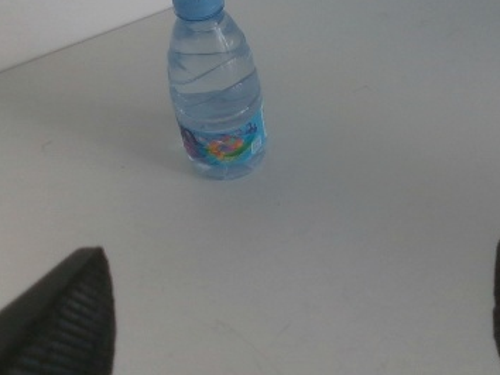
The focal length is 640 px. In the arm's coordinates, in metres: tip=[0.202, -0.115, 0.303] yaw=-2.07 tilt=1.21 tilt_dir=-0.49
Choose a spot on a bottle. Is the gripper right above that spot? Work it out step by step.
Bottle: pixel (216, 79)
Going straight down, the gripper lands: below the image
Gap right in the image: about -0.054 m
Gap up in the image: about 0.256 m
Image right, in the arm's axes = (cos(yaw), sin(yaw)) = (cos(-2.07), sin(-2.07)) = (-0.479, -0.878)
Image up, in the arm's axes = (-sin(yaw), cos(yaw)) = (0.878, -0.479)
Move = gap right * image right + gap up * image up = -0.054 * (-0.479, -0.878) + 0.256 * (0.878, -0.479) = (0.251, -0.075) m
Goal = tip + move = (0.202, -0.115) + (0.251, -0.075) = (0.453, -0.190) m
Distance to move = sqrt(0.251^2 + (-0.075)^2) = 0.262 m
Lined up (within 0.02 m)? 0.262 >= 0.02, so no
